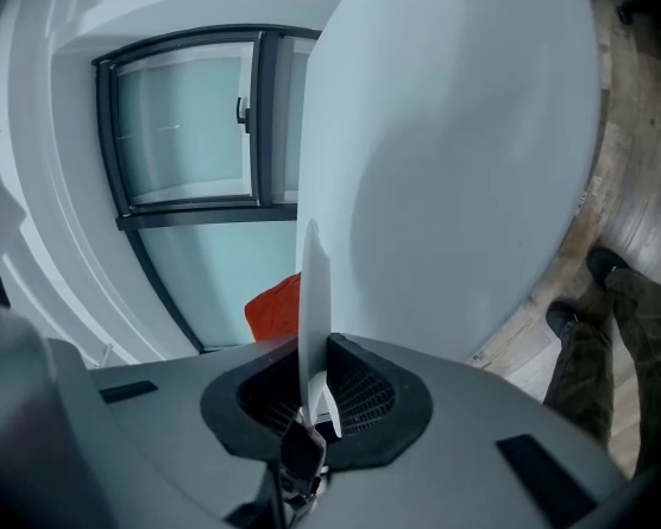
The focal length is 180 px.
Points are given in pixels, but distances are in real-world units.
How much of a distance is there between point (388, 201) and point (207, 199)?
0.997 metres

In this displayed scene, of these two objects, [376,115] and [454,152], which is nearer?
[454,152]

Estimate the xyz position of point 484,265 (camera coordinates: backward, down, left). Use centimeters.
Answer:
(-8.1, 0.2, -8.3)

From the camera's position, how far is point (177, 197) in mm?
750

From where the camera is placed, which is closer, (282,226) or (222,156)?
(222,156)

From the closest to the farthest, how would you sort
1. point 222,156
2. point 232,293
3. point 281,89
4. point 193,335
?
point 281,89, point 222,156, point 232,293, point 193,335

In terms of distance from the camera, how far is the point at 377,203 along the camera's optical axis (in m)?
0.169

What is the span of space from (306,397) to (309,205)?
0.415 m

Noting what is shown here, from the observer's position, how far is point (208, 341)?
67.53 inches

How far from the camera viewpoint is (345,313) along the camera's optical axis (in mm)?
274

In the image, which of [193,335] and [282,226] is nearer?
[282,226]

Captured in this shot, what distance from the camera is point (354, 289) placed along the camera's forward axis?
0.238 meters

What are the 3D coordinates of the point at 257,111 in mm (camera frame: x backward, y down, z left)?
(-592, -674, 318)

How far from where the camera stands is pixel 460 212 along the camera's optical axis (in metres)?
0.090

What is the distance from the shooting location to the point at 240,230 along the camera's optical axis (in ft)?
3.214

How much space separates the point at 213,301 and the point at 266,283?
0.503 meters

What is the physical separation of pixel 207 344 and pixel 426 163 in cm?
242.7

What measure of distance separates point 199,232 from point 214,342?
4.862 ft

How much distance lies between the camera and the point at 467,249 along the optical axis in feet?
0.294

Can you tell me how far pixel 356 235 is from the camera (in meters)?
0.219

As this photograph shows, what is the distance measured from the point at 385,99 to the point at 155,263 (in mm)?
1504

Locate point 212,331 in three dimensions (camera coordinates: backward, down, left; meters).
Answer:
(-1.591, 0.707, 1.196)

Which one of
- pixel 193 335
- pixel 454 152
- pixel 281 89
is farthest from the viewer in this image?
pixel 193 335
